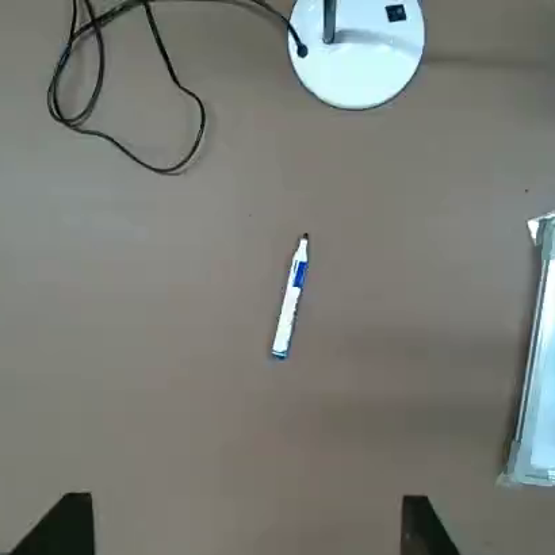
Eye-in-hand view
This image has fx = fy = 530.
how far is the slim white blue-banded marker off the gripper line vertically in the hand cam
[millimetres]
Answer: Up by 78 mm.
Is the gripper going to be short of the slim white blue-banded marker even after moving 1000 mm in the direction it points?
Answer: No.
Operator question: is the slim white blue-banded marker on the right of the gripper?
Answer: Yes.
